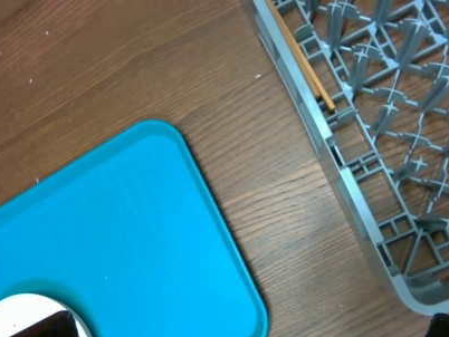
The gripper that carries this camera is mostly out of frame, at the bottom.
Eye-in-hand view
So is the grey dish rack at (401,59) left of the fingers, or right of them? Right
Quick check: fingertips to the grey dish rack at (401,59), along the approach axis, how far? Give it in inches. 12 in
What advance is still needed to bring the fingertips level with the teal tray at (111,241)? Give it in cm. 32 cm
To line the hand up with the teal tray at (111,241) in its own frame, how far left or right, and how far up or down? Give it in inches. Left: 7 in; down: 7 in
